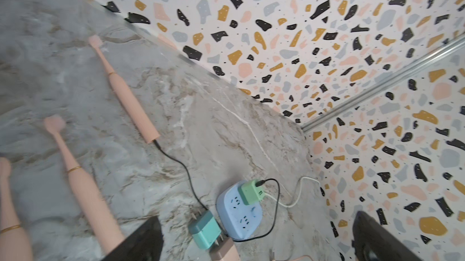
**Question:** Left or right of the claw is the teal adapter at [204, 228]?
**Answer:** Left.

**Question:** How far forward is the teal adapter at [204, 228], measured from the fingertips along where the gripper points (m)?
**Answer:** 0.150 m.

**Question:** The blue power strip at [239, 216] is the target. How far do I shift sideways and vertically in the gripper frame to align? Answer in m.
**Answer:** 0.030 m to the left; 0.262 m down.

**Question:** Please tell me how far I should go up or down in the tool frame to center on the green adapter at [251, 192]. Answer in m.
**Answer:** 0.227 m down.

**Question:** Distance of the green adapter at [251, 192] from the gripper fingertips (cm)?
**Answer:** 32.1 cm.

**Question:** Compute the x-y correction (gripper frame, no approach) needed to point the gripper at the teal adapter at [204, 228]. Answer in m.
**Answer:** 0.087 m to the left; 0.224 m down.

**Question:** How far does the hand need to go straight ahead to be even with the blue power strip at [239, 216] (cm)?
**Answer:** 20.2 cm.

